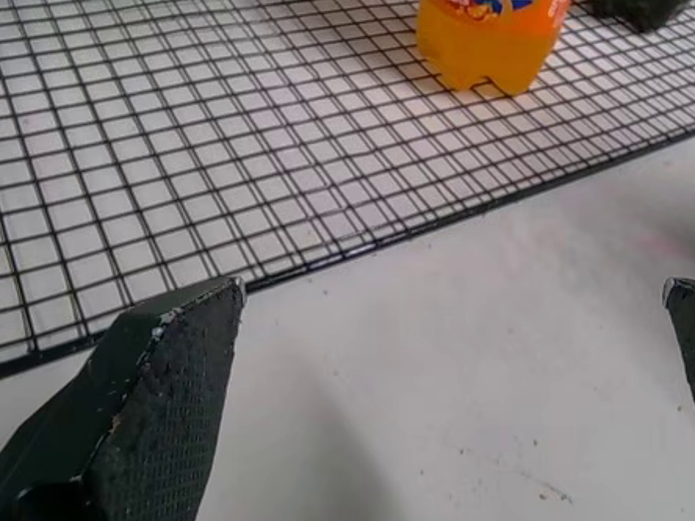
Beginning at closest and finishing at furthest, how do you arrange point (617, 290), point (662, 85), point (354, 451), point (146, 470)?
point (146, 470)
point (354, 451)
point (617, 290)
point (662, 85)

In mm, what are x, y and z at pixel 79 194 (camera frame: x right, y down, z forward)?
(-88, -22, 210)

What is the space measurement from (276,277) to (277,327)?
19mm

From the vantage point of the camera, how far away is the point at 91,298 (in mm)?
183

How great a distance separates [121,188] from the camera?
21.3 cm

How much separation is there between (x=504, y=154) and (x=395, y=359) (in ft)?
0.37

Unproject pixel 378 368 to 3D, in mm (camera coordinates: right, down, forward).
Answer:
(9, 31, 175)

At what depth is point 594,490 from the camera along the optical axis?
0.16m

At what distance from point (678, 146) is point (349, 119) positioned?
148 millimetres

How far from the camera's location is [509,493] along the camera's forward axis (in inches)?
6.08

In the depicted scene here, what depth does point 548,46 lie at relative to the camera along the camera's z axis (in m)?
0.25

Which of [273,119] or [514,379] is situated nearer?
[514,379]

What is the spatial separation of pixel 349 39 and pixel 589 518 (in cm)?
22.9

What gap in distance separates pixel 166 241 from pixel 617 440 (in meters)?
0.15

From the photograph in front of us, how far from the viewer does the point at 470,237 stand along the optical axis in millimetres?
214

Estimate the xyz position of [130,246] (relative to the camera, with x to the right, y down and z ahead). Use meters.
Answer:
(-0.067, -0.004, 0.197)

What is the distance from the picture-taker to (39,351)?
0.17 meters

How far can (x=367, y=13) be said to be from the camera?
0.31 metres

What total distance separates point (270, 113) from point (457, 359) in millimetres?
129

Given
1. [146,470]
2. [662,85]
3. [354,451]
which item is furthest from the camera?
[662,85]

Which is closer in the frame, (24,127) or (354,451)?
(354,451)

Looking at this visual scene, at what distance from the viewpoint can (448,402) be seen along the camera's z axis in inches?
6.70
